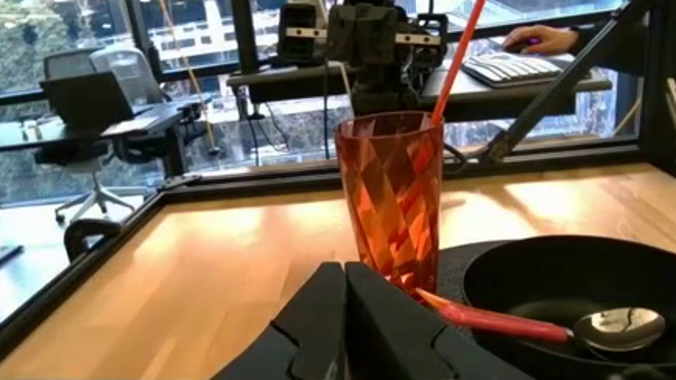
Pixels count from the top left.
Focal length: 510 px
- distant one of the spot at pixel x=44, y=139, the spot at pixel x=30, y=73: The spot at pixel x=30, y=73
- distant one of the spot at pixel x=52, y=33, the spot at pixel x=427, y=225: The spot at pixel x=52, y=33
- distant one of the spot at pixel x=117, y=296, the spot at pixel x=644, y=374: The spot at pixel x=117, y=296
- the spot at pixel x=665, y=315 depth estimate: 38.0 cm
